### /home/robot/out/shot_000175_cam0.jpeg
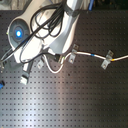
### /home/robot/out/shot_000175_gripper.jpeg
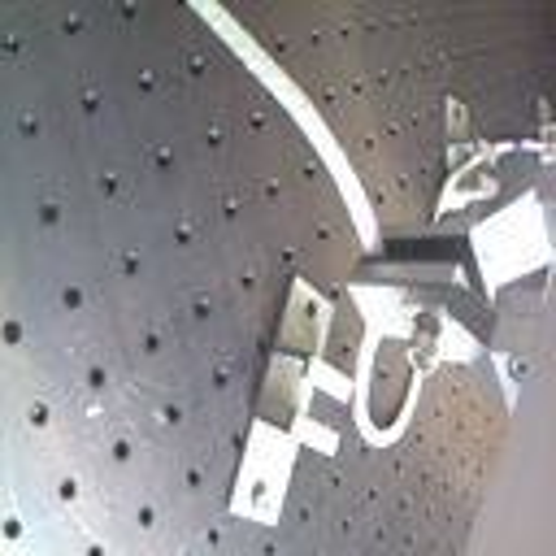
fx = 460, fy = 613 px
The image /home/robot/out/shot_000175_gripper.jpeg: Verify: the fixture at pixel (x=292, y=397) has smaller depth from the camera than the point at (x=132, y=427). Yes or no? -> no
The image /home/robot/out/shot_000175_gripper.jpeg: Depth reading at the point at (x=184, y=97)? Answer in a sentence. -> That's 18.6 cm.
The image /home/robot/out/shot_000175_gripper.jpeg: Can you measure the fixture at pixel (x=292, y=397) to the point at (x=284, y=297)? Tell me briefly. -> Around 3.6 cm, point to point.
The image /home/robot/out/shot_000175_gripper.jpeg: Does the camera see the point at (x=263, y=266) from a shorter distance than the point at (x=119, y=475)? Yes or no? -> no
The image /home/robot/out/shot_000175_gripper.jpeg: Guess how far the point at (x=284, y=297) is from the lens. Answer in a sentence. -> The point at (x=284, y=297) sits about 21.8 cm away.
